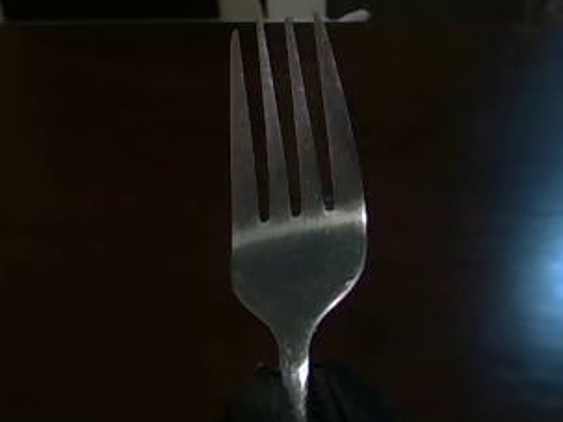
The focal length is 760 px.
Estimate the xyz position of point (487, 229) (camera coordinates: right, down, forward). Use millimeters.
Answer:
(82, 9, 317)

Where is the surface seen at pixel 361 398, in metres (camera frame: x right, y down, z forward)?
(0.010, 0.023, 0.094)

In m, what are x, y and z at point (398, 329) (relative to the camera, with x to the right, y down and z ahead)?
(0.040, 0.041, 0.264)

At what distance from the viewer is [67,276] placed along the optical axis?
301mm

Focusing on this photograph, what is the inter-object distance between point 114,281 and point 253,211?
0.566 feet

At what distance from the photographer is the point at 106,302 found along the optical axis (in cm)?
28.4

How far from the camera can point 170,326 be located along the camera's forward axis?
0.268 meters

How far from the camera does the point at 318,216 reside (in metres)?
0.130

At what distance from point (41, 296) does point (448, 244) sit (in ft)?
0.529

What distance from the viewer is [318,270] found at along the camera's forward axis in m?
0.122

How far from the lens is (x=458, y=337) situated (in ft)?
0.852

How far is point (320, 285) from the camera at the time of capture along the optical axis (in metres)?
0.120

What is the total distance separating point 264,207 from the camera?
0.460ft

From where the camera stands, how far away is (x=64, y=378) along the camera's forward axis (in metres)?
0.247
